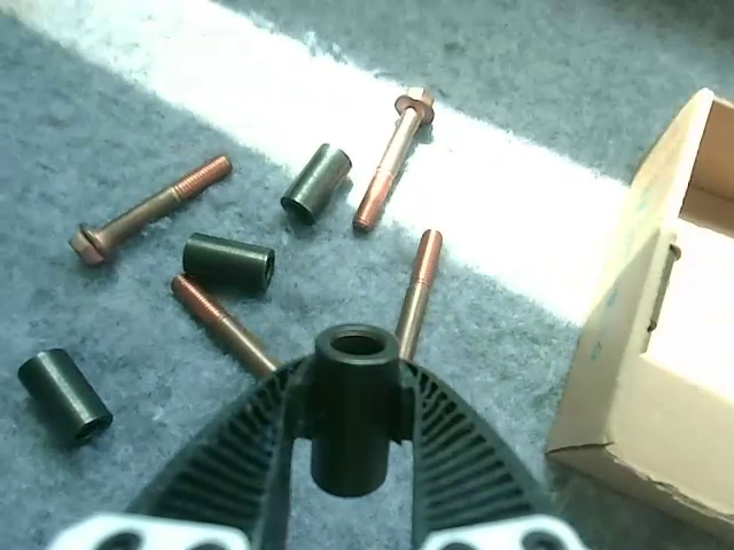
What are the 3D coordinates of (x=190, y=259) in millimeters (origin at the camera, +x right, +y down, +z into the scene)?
(-76, -7, 208)

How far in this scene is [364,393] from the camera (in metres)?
0.11

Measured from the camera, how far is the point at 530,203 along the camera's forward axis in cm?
24.2

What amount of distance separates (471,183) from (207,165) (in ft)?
0.40

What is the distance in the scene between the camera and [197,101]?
25.2 centimetres

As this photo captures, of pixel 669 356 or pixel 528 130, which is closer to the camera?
pixel 669 356

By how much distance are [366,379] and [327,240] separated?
0.420ft

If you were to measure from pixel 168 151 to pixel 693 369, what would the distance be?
0.817ft

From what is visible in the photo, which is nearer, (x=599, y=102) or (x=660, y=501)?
(x=660, y=501)

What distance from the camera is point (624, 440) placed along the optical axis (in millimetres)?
203

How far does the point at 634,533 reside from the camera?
19.1 cm

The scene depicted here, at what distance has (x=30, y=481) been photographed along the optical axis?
186mm

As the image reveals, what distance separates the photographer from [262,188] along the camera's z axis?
0.777 ft

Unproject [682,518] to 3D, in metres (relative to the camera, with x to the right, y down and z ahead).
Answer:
(0.110, 0.088, 0.187)

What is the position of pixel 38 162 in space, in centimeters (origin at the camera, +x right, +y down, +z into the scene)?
(-15.5, -5.2, 23.5)

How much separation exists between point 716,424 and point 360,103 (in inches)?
8.31

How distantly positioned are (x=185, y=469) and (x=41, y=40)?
0.886 feet

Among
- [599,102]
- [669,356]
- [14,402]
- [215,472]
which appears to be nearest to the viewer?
[215,472]

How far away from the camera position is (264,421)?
0.10 meters

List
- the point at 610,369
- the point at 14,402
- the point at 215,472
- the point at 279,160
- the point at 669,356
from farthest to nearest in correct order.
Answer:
1. the point at 279,160
2. the point at 669,356
3. the point at 14,402
4. the point at 610,369
5. the point at 215,472

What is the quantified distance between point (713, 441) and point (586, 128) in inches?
6.01

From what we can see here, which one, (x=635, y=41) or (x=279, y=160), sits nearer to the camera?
(x=279, y=160)

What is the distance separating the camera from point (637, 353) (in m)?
0.17
